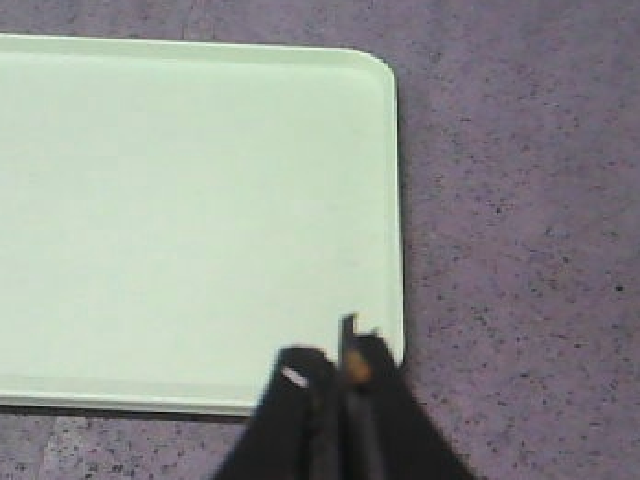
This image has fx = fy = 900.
Q: Depth check: is the spot at (523, 453) in front of the spot at (138, 13) from the camera's point of view?
A: Yep
Q: Which one's nearer, the spot at (497, 17) or the spot at (339, 127)?
A: The spot at (339, 127)
Q: What's the camera depth reading for the spot at (210, 311)?
A: 15.6 inches
Q: What's the camera's distance to the spot at (519, 313)?
A: 15.9 inches
Q: How far would I have to move to get from the spot at (138, 13) to the spot at (289, 102) in a straight line?
A: 5.7 inches
Q: The spot at (289, 102) is how far from the camera?
A: 20.2 inches
